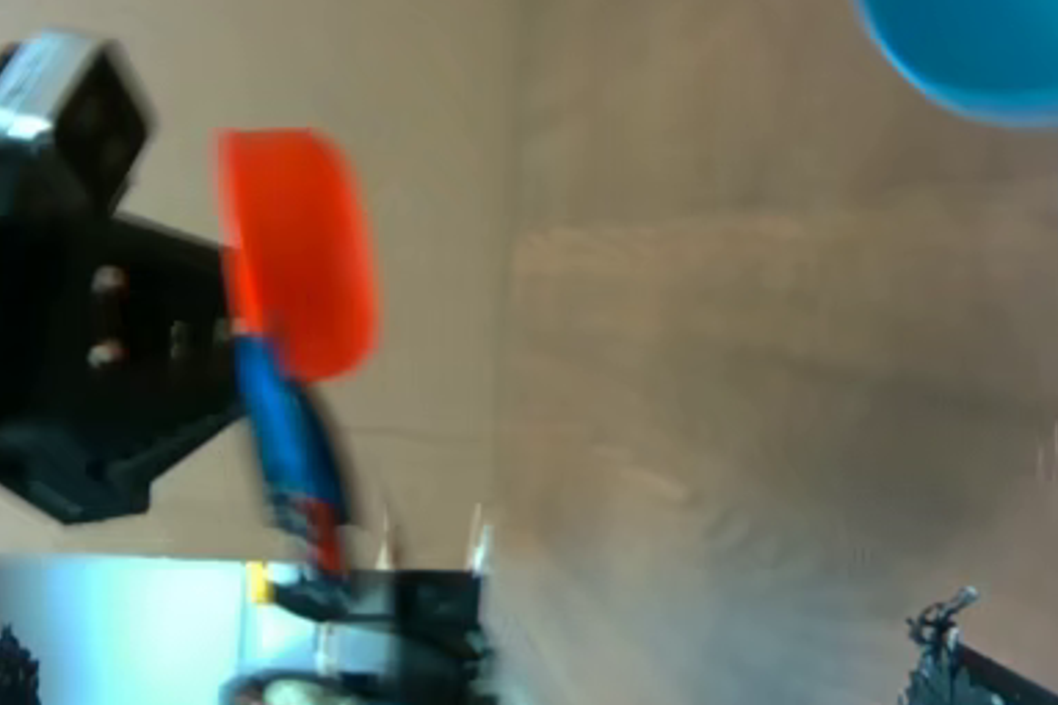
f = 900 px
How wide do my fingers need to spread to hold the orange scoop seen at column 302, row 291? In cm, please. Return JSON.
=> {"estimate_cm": 3.1}
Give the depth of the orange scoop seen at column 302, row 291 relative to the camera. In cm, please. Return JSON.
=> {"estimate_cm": 19.0}
